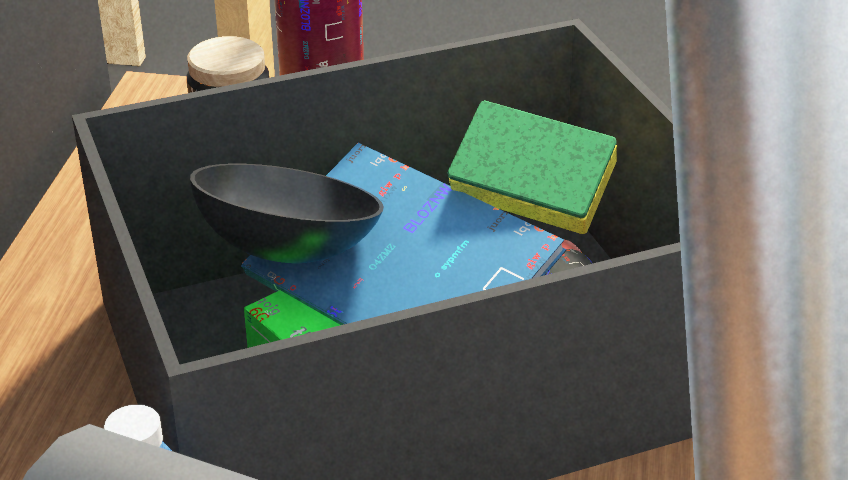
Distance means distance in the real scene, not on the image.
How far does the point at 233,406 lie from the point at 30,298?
1.191 feet

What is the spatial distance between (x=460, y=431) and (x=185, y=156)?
314 mm

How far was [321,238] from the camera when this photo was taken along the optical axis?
37.99 inches

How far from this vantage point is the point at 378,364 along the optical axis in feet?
2.875

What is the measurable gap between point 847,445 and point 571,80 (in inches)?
24.58

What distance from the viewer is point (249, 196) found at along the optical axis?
3.481ft

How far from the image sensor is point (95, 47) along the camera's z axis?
1418 mm

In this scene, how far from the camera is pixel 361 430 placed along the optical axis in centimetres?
90.2

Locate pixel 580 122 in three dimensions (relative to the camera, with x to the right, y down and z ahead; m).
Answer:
(0.126, -0.094, 1.185)

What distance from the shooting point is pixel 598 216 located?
1.192m

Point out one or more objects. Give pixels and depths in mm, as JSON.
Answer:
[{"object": "sponge", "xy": [534, 166], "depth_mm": 1030}]

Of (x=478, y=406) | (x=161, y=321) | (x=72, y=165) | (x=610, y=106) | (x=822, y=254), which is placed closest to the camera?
(x=822, y=254)

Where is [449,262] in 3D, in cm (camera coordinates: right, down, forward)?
(1.8, 1.5, 101.2)

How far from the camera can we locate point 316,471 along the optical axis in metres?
0.908

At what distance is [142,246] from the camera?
1.124 metres

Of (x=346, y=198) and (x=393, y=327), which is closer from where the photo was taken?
(x=393, y=327)

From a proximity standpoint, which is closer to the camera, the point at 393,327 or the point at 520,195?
the point at 393,327

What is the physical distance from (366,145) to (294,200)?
102mm
